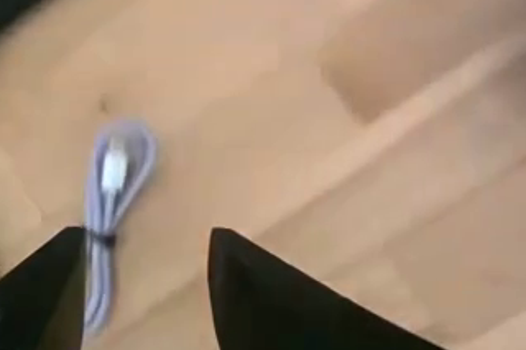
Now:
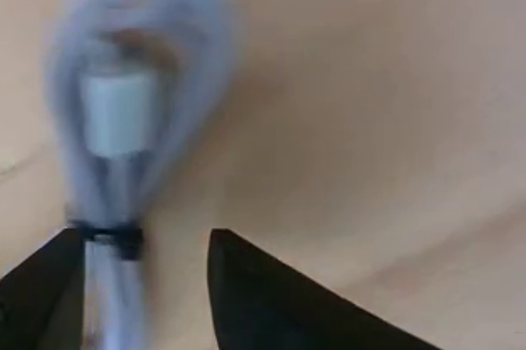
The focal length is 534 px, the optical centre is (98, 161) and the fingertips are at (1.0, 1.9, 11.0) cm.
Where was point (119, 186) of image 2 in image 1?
[108, 209]
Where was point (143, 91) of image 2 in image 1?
[124, 162]
